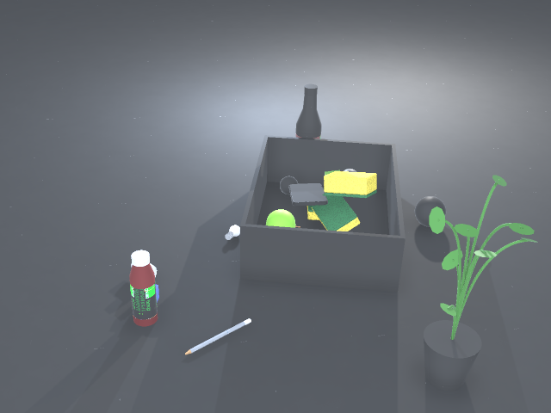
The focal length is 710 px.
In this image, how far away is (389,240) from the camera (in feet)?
4.216

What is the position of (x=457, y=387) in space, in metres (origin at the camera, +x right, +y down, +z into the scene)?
(0.287, 0.286, 1.122)

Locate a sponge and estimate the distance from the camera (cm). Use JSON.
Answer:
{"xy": [336, 214], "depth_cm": 147.0}

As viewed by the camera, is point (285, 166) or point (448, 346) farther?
point (285, 166)

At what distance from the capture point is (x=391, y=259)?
4.282 feet

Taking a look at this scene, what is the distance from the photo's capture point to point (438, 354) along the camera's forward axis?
1.080 meters

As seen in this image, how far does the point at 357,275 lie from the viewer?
1.331m

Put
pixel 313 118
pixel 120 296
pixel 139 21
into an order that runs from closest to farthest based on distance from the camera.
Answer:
pixel 120 296 → pixel 313 118 → pixel 139 21

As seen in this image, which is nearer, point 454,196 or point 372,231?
point 372,231

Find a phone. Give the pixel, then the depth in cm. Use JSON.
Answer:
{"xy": [307, 194], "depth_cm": 152.4}

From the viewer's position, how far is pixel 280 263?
1.335 meters

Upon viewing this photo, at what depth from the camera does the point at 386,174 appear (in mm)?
1655

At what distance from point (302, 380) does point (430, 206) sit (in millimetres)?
545

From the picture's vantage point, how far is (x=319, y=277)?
1.342 m

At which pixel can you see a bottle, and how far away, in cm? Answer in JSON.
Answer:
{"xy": [143, 289], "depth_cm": 119.5}

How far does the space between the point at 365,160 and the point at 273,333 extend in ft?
1.860

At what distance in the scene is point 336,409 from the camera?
1.081 meters

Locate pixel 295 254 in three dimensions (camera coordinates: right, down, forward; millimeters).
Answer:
(38, 89, 1320)

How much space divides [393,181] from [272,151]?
31.0cm

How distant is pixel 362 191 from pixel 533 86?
1.169 metres
